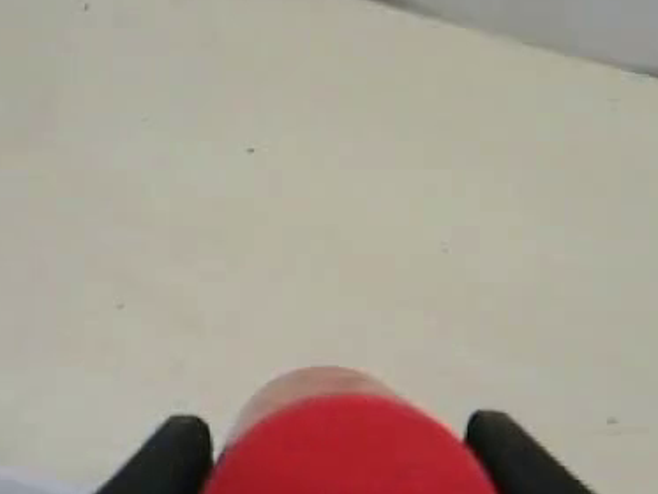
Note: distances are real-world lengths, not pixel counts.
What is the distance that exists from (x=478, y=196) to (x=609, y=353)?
8.1 cm

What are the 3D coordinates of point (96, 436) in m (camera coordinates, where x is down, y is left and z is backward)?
(0.068, 0.083, -0.308)

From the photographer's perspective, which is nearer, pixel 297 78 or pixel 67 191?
pixel 67 191

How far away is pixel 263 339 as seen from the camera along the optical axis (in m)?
0.33

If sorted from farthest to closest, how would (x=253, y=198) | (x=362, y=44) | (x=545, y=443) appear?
1. (x=362, y=44)
2. (x=253, y=198)
3. (x=545, y=443)

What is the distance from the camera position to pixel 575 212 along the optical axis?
14.38 inches

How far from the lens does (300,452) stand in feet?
0.30

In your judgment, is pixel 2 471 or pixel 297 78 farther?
pixel 297 78

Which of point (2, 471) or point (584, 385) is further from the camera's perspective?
point (584, 385)

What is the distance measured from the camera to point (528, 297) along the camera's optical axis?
34.8cm

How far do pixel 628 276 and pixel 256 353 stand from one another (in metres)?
0.15

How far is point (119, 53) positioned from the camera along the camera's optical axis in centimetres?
36.9

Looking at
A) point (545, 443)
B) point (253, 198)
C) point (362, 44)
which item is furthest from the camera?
point (362, 44)

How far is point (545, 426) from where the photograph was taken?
0.33 metres

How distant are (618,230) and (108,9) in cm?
23.5

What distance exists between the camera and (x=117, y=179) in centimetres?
34.7

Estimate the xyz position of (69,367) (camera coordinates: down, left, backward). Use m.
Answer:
(0.044, 0.095, -0.317)

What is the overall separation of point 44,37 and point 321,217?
14.0 cm

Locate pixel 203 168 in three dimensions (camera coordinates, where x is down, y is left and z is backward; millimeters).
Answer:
(-32, 51, -353)

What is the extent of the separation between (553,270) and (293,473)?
0.28 m

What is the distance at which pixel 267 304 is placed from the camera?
335mm

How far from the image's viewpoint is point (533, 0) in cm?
38.1

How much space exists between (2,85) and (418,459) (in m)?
0.31
